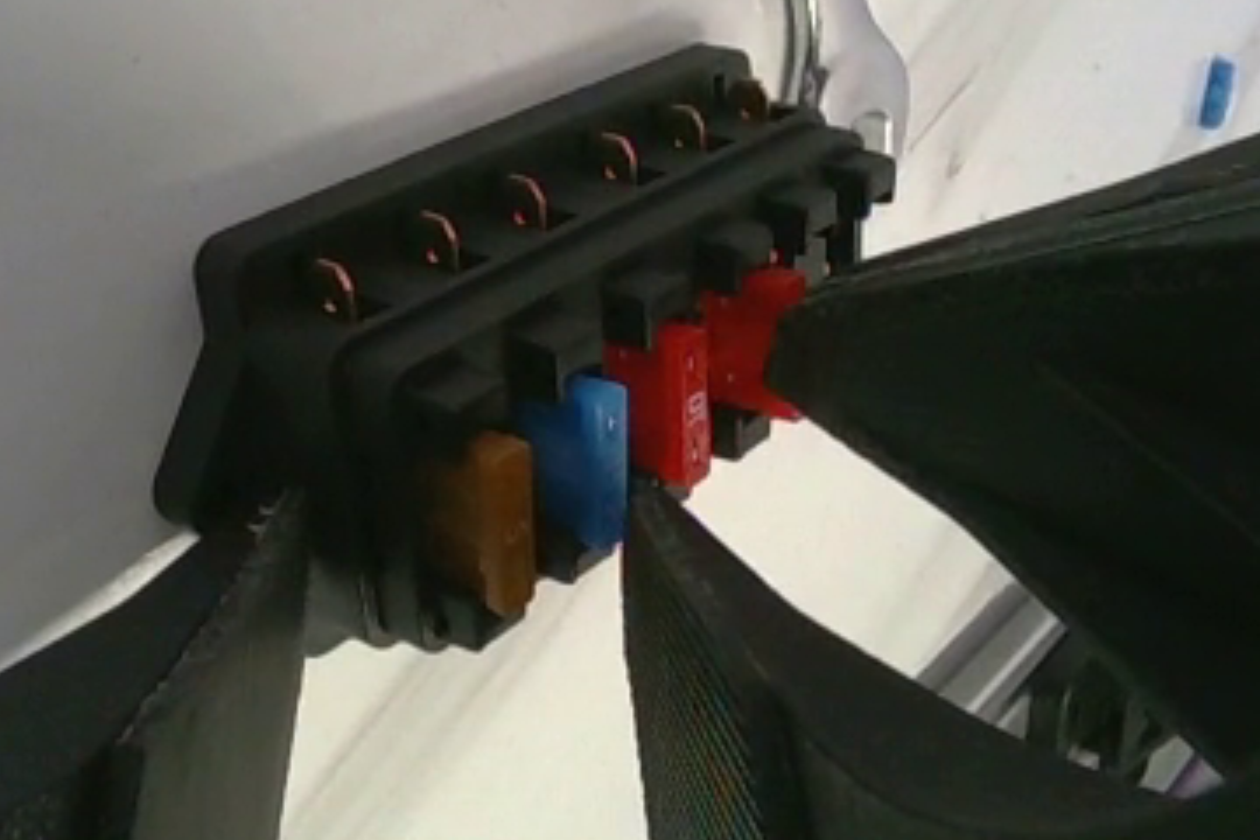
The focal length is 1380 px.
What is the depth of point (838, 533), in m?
0.28
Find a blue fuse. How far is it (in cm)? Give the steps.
Pixel: (575, 435)
Edges: (570, 386), (570, 530)
Apparent span = 530 − 386 = 144 px
True span ≈ 1.6 cm
Depth = focal length × true span ÷ apparent span = 1380 × 1.6 ÷ 144 = 15.3 cm
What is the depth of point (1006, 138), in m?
0.29
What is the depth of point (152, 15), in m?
0.14
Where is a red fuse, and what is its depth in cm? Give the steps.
Pixel: (747, 316)
Edges: (744, 408), (755, 272)
Apparent span = √((755 − 744)² + (408 − 272)²) = 136 px
True span ≈ 1.6 cm
Depth = focal length × true span ÷ apparent span = 1380 × 1.6 ÷ 136 = 16.2 cm
